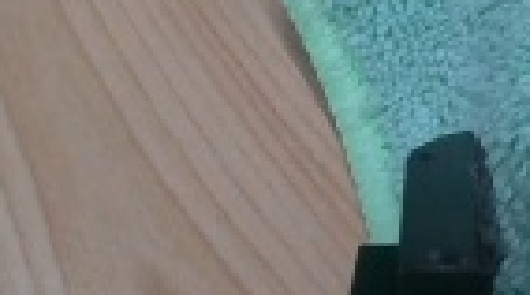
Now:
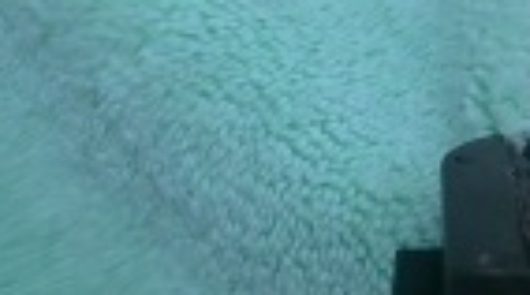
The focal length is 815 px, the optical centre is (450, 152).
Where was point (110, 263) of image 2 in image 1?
out of view
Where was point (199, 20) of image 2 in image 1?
out of view
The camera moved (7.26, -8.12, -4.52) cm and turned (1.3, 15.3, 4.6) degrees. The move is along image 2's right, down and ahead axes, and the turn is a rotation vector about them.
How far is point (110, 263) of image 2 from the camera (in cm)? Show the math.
In image 1: out of view, so can't triangulate
Depth ≈ 18.3 cm
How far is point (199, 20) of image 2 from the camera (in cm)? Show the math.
In image 1: out of view, so can't triangulate
Depth ≈ 18.3 cm
